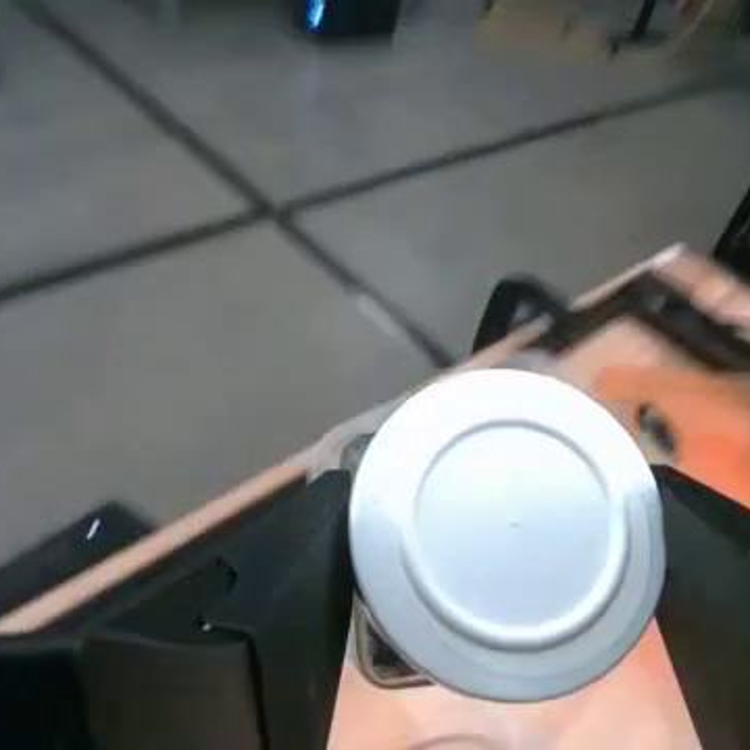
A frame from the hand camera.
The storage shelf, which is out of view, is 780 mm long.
Depth reading at the white lid @ (507, 526), in millimeters? Leave out the unit. -> 90
Determine whether the white lid @ (507, 526) is wider than 24 millimeters. Reply YES or NO. -> YES
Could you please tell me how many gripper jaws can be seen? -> There are two gripper jaws in view.
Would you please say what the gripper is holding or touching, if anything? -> The gripper is holding a round, silvery-white object with a raised ring on its top.
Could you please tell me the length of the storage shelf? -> 780 mm
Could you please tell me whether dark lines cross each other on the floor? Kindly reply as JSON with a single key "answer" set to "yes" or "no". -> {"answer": "yes"}
